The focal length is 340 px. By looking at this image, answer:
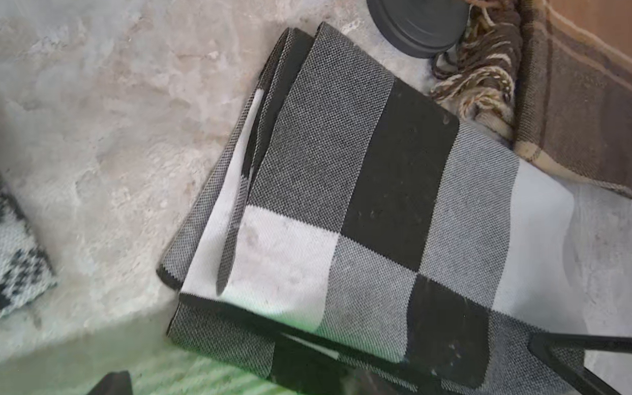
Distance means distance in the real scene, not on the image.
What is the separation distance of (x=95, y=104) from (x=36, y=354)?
6.14 inches

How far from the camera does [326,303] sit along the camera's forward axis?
0.263 m

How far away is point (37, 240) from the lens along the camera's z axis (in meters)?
0.190

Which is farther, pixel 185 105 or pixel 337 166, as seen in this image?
pixel 337 166

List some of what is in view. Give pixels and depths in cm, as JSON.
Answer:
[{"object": "folded scarf", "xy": [351, 213], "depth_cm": 28.8}]

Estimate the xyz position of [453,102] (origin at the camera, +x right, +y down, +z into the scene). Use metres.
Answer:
(0.132, -0.089, 0.371)

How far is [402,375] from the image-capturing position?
29.9 centimetres

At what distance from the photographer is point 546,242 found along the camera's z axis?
382 mm

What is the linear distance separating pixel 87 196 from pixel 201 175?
0.079 meters

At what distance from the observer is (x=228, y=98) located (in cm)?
26.0

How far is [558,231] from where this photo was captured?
1.290ft

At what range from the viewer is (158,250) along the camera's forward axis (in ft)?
0.738

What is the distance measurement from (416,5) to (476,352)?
0.295 m

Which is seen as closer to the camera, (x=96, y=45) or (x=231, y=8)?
(x=96, y=45)

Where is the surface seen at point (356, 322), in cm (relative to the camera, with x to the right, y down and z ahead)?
(2.7, 8.7, 27.1)

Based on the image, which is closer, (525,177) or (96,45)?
(96,45)

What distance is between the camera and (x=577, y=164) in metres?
0.409

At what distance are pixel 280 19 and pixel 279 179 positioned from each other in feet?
0.444
